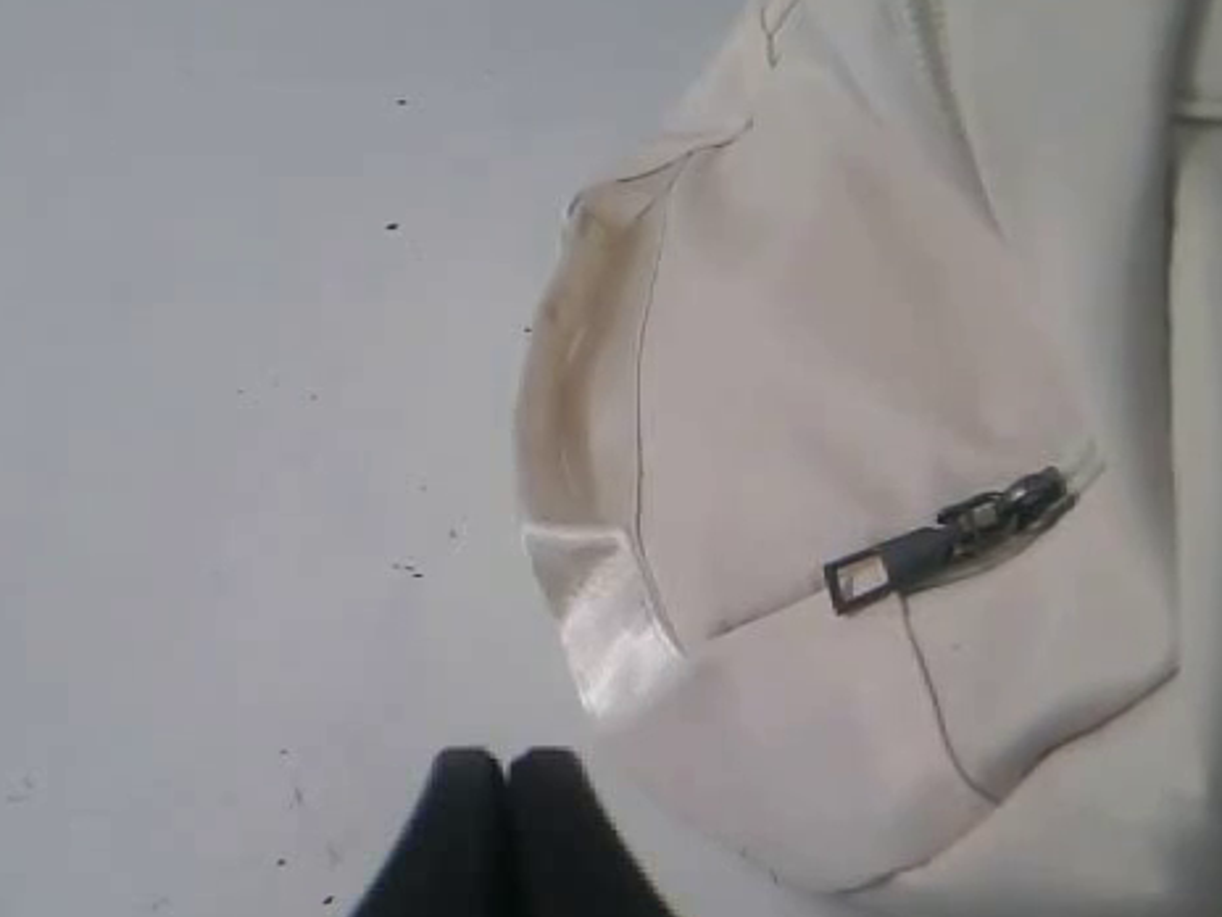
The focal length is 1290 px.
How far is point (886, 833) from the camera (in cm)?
20.5
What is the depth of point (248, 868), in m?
0.256
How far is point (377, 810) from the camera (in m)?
0.263
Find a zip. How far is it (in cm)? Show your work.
Location: (996, 523)
Edge pixels: (830, 594), (1075, 489)
Apparent span = sqrt((1075 - 830)**2 + (594 - 489)**2) = 267 px
Real span ~ 4.1 cm
Depth = focal length * real span / apparent span = 1290 * 4.1 / 267 = 19.8 cm
